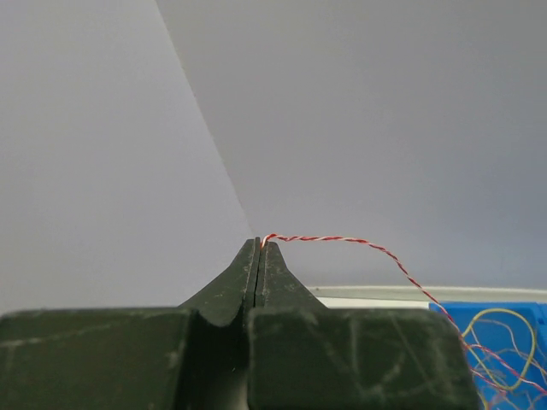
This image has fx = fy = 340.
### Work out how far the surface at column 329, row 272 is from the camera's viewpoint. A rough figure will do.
803 mm

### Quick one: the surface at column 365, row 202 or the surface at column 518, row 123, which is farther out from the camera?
the surface at column 365, row 202

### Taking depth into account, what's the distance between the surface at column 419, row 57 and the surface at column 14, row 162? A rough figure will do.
544 mm

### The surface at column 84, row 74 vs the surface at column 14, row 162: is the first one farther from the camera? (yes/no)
yes

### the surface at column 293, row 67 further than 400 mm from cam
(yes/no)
yes

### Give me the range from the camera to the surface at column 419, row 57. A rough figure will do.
498 mm

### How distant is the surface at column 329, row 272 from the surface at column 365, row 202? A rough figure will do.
215 mm

